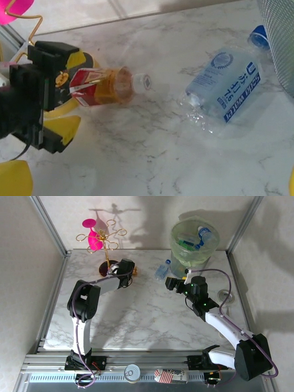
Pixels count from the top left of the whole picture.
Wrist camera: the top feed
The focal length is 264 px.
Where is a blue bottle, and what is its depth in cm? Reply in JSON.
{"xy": [226, 85], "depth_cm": 30.2}
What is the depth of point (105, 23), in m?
0.641
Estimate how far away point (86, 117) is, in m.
0.450
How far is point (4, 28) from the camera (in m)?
0.780
